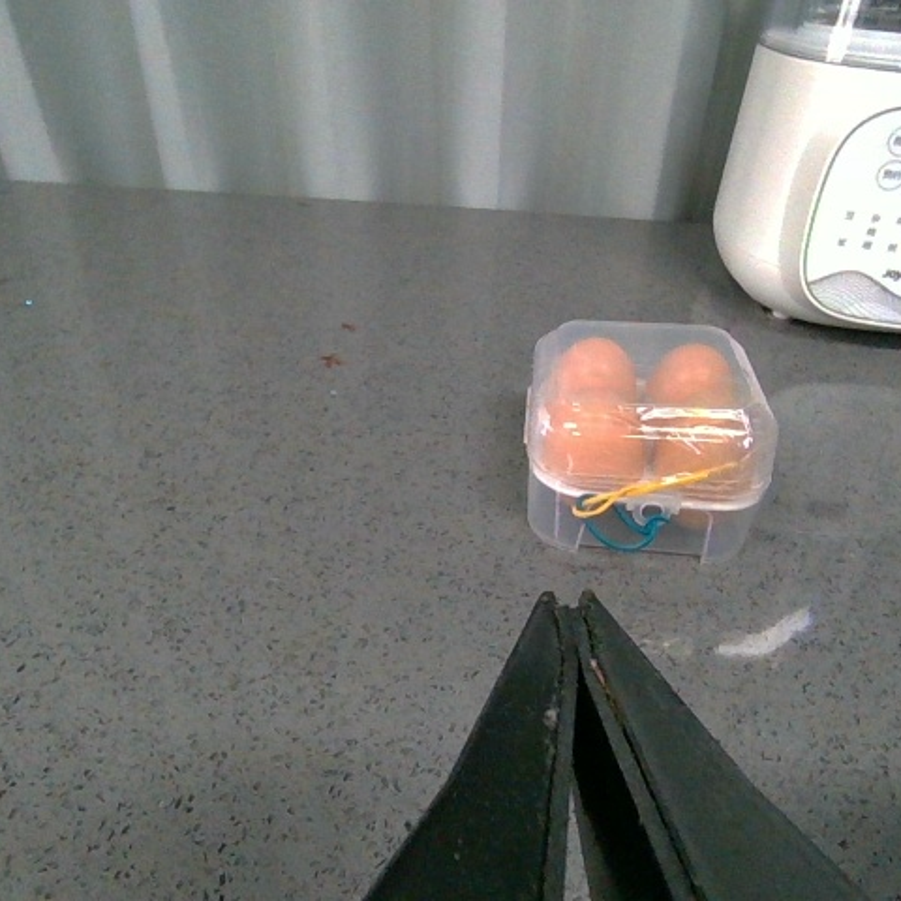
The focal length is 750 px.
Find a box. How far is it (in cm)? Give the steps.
Position in the image: (650, 430)
Edge pixels: (526, 430), (774, 447)
Span in pixels = sqrt((774 - 526)^2 + (447 - 430)^2) = 249 px
True span: about 9.8 cm
Depth = focal length * true span / span in pixels = 750 * 9.8 / 249 = 29.5 cm
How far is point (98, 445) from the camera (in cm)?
36.3
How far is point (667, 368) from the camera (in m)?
0.341
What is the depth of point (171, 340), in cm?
46.2
